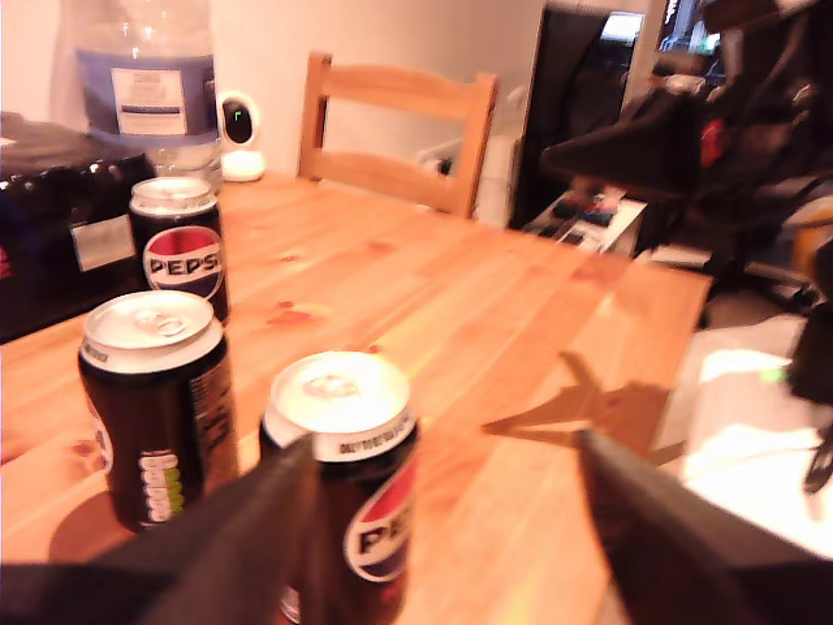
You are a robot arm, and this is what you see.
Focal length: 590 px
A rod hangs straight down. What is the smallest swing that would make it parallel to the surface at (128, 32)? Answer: 11 deg
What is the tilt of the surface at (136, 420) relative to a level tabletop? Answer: 88 deg
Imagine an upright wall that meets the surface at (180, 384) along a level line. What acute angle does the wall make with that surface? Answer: 4 deg
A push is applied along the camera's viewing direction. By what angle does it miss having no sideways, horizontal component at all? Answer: 62 deg
